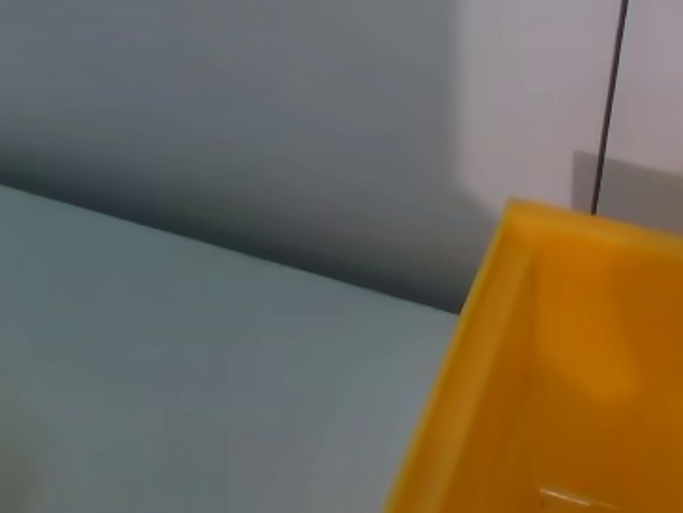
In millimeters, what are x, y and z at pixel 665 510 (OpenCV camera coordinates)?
(101, 79, 352)

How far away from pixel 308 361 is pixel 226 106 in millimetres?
100

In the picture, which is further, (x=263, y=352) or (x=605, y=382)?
(x=263, y=352)

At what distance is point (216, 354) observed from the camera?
0.410 m

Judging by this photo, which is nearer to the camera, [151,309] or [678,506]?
[678,506]

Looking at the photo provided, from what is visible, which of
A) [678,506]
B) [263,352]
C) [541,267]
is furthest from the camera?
[263,352]

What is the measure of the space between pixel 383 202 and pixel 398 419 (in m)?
0.086

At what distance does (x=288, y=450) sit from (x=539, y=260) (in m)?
0.131

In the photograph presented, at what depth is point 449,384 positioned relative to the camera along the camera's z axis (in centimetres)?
25.9

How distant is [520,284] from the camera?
0.280 meters

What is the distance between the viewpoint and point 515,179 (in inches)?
15.31

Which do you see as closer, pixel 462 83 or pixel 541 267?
pixel 541 267

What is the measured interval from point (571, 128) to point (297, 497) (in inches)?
5.82

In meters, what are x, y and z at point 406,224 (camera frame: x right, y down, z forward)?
(0.024, -0.012, 0.430)

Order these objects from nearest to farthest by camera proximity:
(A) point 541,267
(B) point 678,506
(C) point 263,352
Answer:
(A) point 541,267 → (B) point 678,506 → (C) point 263,352

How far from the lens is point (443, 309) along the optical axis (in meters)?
0.451

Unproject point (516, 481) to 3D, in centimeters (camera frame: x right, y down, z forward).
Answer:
(5.3, 6.8, 34.2)

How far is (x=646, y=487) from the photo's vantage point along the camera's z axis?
13.68 inches

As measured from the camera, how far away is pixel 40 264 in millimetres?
446

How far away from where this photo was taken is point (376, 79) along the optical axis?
383 mm

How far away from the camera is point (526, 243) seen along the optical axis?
0.937 feet

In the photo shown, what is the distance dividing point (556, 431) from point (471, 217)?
97 millimetres
